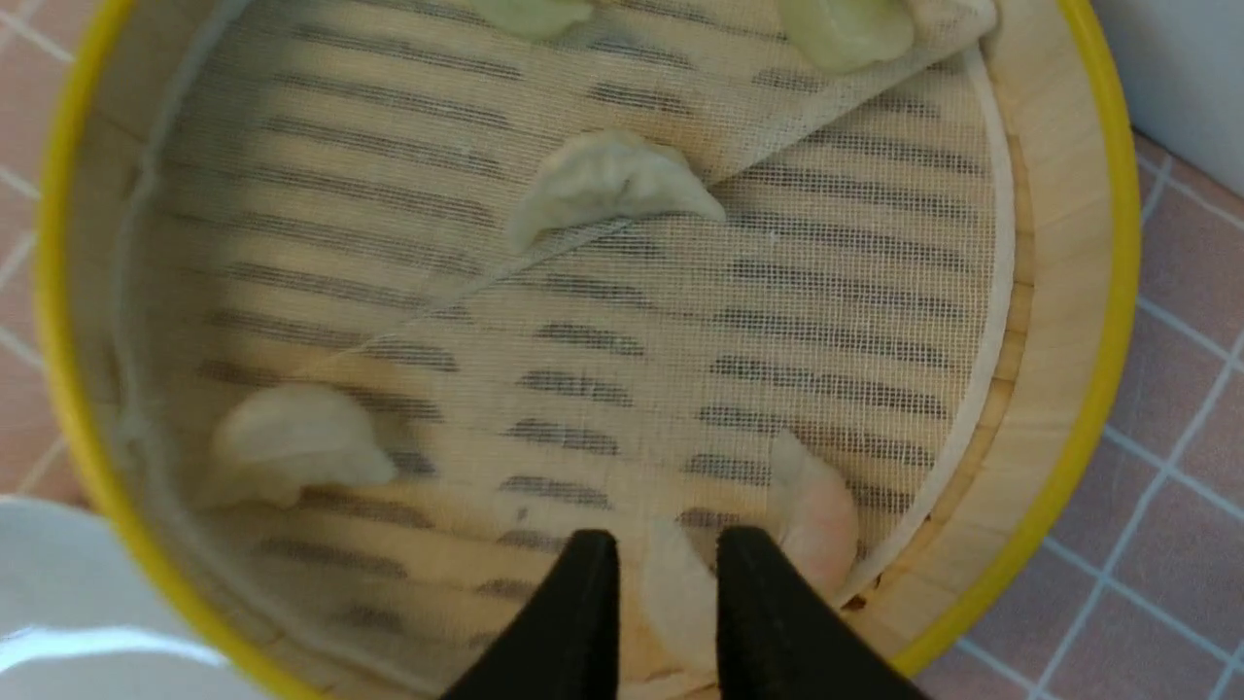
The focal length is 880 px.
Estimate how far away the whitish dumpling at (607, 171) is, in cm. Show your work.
Actual size ~ 2.5 cm
Edges: (601, 131), (614, 216)
Size in pixels = sqrt((614 - 601)**2 + (216 - 131)**2) = 86 px
Distance from the camera = focal length * actual size / size in pixels = 880 * 2.5 / 86 = 25.6 cm
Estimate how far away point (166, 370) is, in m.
0.231
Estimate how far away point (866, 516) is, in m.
0.243
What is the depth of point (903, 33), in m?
0.247
